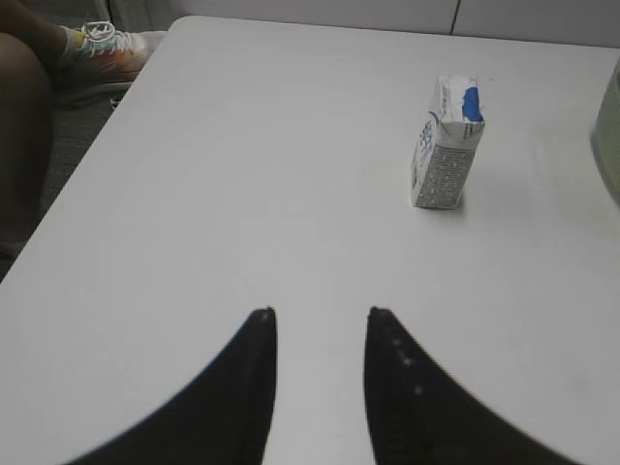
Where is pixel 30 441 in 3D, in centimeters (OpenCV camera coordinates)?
(-18.5, 14.5, 31.3)

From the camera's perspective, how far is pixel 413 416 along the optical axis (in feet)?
0.241

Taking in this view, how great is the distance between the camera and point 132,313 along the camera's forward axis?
374 millimetres

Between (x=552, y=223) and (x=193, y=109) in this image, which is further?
(x=193, y=109)

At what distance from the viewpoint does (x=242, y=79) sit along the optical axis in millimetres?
575

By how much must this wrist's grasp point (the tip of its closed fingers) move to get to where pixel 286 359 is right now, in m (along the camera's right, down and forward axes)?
(-0.022, 0.072, 0.234)

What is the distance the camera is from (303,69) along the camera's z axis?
59.2 centimetres

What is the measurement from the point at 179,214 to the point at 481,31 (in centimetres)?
47.7

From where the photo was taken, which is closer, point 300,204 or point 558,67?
point 300,204

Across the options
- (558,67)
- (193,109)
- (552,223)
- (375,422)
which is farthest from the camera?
(558,67)

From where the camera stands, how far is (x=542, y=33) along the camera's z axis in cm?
63.8

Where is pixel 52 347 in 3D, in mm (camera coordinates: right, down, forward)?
(-192, 95, 355)

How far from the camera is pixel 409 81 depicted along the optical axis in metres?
0.581

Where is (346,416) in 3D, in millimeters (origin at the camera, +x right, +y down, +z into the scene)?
(23, 136, 330)

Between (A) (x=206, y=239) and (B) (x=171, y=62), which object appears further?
(B) (x=171, y=62)

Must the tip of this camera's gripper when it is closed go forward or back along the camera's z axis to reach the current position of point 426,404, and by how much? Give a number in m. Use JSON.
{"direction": "back", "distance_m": 0.044}

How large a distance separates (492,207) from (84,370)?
37.2 centimetres

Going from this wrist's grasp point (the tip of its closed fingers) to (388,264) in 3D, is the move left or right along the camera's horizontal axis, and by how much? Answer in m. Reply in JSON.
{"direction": "right", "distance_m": 0.063}

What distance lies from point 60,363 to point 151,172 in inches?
7.76

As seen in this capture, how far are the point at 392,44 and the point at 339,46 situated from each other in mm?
71

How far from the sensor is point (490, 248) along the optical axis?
1.387 feet

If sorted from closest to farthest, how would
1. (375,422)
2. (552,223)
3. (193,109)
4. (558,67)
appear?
(375,422)
(552,223)
(193,109)
(558,67)

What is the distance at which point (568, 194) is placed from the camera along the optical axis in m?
0.466

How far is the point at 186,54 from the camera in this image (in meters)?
0.607

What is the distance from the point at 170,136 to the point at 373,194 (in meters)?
0.226

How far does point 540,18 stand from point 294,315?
52.0 centimetres

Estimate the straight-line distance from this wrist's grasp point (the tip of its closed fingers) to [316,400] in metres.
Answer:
0.235
